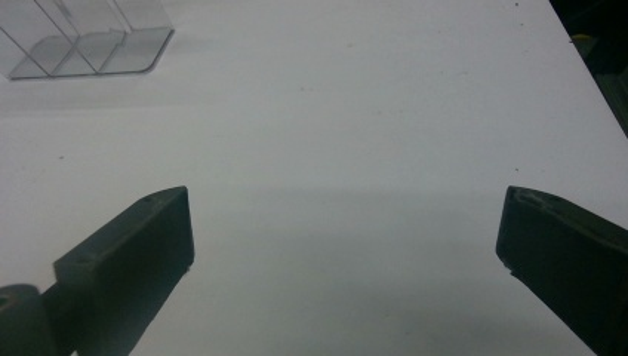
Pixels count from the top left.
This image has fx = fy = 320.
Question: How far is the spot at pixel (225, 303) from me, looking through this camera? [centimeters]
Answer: 14 centimeters

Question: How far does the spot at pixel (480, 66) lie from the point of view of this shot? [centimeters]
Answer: 20 centimeters

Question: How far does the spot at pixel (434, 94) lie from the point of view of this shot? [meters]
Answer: 0.19 meters

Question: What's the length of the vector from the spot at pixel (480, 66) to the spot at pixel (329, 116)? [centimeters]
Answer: 10 centimeters

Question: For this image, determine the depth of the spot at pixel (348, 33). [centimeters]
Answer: 24 centimeters

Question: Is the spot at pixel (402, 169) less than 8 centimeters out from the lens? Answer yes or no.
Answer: no

